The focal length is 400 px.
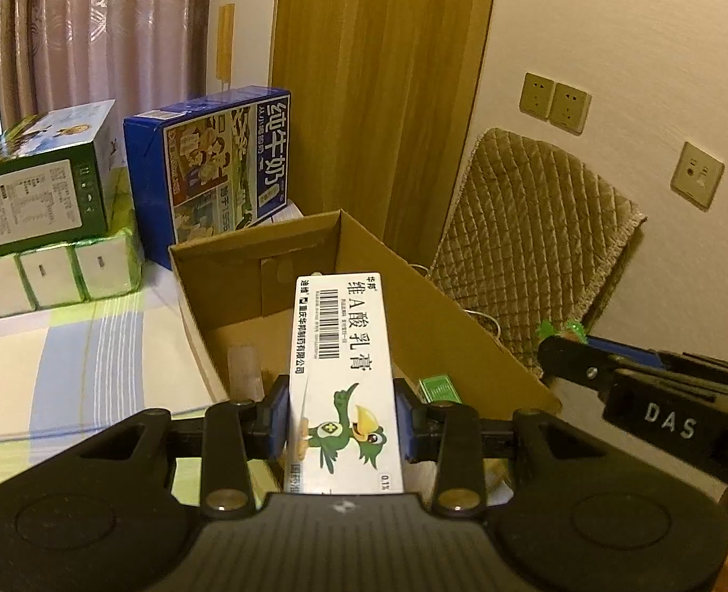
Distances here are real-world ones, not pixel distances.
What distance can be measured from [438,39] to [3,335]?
3.165 feet

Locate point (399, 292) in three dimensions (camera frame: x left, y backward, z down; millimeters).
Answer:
(-38, -427, -3)

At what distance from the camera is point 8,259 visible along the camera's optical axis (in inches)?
14.35

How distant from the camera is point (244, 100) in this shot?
1.705ft

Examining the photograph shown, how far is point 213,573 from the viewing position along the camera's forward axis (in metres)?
0.043

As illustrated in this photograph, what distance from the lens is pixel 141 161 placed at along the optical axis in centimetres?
44.8

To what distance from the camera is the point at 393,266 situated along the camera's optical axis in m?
0.421

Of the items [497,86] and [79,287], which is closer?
[79,287]

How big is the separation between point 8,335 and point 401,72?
33.44 inches

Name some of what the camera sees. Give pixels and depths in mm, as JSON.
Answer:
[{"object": "open cardboard box", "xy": [461, 324], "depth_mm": 356}, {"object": "curtain", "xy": [62, 31], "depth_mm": 822}, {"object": "blue milk carton", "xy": [227, 164], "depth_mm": 545}, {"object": "green box", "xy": [40, 180], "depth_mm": 345}, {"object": "white ointment box", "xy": [344, 378], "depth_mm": 142}]

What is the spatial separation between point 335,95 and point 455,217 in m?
0.403

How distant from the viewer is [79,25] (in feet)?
2.762

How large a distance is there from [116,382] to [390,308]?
326 mm

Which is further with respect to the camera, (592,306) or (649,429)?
(592,306)

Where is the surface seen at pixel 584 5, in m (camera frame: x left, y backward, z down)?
(-0.440, -0.529, -0.558)

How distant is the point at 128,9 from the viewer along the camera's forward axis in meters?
0.916

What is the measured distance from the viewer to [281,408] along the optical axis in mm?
121

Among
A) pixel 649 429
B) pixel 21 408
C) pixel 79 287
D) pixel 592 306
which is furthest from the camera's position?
pixel 592 306
